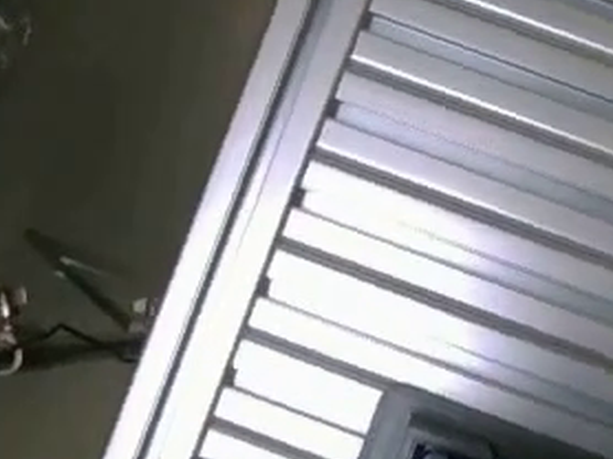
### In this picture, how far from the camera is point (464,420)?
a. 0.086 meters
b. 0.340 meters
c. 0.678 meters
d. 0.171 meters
b

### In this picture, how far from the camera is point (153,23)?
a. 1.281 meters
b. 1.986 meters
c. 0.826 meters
a

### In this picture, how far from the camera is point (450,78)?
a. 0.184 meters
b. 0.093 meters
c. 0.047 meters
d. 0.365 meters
d

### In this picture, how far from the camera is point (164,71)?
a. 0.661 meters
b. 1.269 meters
b

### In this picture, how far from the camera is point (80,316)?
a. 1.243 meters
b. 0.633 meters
a

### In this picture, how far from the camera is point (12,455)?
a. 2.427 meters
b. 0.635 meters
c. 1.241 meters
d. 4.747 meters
c

